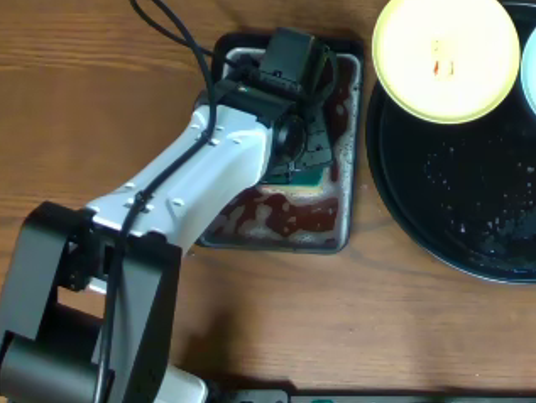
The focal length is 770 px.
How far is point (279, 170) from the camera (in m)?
0.817
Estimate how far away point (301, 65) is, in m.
0.701
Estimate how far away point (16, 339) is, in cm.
45.7
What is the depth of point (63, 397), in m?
0.448
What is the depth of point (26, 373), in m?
0.451
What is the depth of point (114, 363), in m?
0.443
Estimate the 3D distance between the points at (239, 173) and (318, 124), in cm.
23.6
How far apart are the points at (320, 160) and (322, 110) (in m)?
0.052
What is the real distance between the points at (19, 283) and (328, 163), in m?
0.398
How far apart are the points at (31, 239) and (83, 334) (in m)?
0.066
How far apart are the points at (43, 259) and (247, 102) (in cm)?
22.8
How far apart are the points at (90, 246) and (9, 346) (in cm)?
7.2
